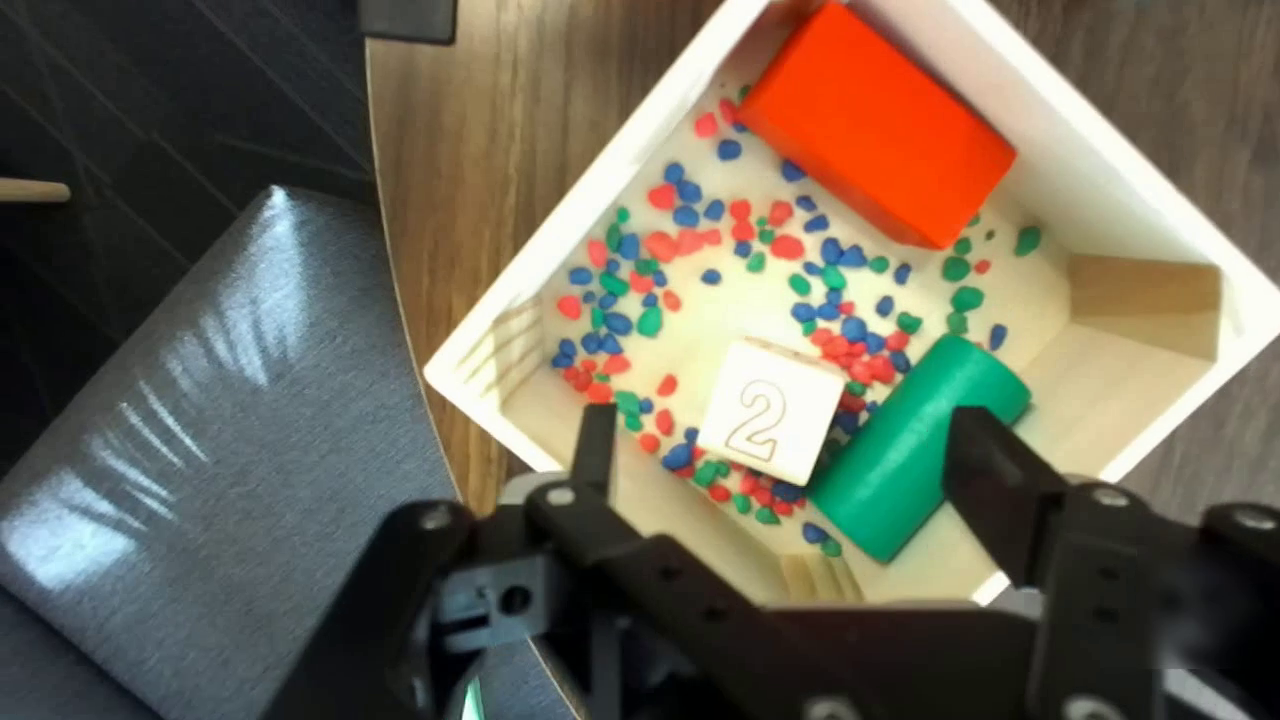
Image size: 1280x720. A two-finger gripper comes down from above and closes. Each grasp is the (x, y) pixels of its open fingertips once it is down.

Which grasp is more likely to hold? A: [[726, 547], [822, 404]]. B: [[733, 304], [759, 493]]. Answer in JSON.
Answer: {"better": "B", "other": "finger_hits_object"}

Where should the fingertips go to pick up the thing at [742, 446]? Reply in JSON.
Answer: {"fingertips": [[672, 369], [850, 426]]}

